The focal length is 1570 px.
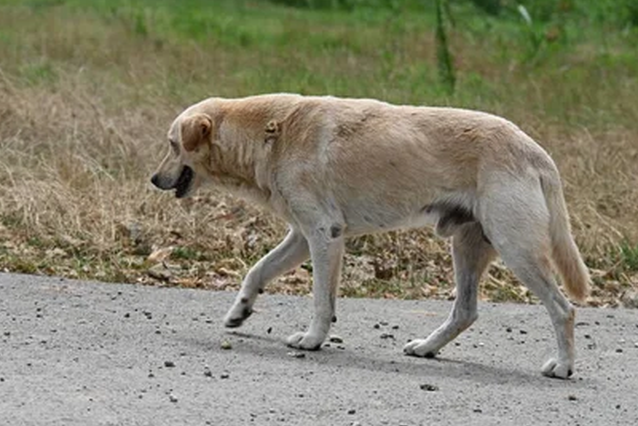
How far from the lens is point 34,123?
1240cm

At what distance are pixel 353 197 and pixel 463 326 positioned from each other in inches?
33.6

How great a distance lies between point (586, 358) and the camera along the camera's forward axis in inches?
315

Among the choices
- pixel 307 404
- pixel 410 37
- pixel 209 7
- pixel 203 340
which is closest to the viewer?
pixel 307 404

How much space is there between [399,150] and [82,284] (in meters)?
2.36

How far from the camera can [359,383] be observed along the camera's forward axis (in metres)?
7.04

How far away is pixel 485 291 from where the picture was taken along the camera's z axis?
9898 millimetres

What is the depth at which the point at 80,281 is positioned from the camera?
30.3 feet

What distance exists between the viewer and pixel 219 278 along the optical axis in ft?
32.2

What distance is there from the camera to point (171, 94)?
45.5ft

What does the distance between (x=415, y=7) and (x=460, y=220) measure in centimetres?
2086

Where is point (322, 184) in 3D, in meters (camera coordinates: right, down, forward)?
(0.02, -0.14, 7.83)

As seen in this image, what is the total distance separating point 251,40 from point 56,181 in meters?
9.01

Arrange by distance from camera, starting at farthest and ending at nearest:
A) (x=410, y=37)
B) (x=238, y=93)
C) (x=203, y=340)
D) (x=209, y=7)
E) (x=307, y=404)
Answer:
(x=209, y=7), (x=410, y=37), (x=238, y=93), (x=203, y=340), (x=307, y=404)

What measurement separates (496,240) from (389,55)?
10.9 metres

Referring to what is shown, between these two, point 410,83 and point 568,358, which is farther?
point 410,83

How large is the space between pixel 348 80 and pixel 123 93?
8.91ft

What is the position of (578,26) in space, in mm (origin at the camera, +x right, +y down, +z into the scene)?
(4283, -3084, 25853)

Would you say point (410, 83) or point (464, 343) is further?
point (410, 83)

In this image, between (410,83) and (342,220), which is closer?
(342,220)

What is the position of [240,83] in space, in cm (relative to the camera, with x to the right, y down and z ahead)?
(-75, -123, 1496)

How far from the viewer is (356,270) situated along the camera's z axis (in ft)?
33.3

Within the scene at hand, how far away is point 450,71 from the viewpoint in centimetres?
1506
